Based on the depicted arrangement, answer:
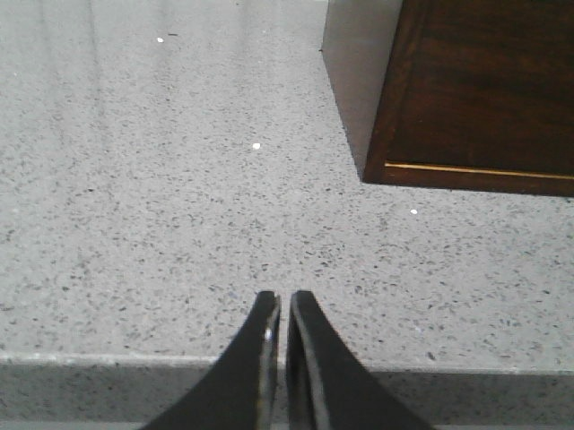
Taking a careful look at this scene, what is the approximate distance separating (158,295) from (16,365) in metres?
0.05

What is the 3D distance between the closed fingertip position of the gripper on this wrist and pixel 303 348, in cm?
3.0

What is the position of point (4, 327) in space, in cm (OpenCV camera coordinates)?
(-9.9, 4.5, 15.6)

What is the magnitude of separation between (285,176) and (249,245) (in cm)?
6.3

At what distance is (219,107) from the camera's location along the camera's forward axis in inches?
12.57

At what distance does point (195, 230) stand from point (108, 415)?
3.18 inches

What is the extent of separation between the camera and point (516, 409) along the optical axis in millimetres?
171

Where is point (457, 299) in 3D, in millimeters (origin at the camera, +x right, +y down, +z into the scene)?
(71, 43, 186)

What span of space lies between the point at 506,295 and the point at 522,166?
3.64 inches

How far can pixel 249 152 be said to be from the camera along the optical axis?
0.888 ft

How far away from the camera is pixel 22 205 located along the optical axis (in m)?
0.21

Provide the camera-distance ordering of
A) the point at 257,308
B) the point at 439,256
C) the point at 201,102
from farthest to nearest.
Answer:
the point at 201,102 → the point at 439,256 → the point at 257,308

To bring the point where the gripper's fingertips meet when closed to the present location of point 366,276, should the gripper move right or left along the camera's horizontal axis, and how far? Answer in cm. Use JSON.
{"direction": "right", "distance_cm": 3.5}

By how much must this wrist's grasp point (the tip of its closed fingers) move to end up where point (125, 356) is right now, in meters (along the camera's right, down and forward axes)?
(-0.055, 0.021, 0.035)

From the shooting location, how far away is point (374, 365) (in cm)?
15.7

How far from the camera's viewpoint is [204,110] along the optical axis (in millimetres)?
313

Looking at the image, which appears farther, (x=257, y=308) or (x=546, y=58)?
(x=546, y=58)

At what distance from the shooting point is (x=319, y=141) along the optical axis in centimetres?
29.1

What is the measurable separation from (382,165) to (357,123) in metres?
0.04

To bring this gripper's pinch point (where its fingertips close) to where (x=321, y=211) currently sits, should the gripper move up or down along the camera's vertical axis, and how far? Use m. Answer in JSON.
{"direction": "up", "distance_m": 0.025}

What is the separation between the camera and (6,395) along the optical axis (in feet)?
0.50

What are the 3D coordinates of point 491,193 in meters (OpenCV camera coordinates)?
(0.117, -0.002, 0.256)

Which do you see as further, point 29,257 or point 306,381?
point 29,257

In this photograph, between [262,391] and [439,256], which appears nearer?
[262,391]

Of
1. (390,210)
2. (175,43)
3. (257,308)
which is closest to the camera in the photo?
(257,308)

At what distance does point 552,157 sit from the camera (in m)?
0.25

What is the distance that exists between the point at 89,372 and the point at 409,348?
113mm
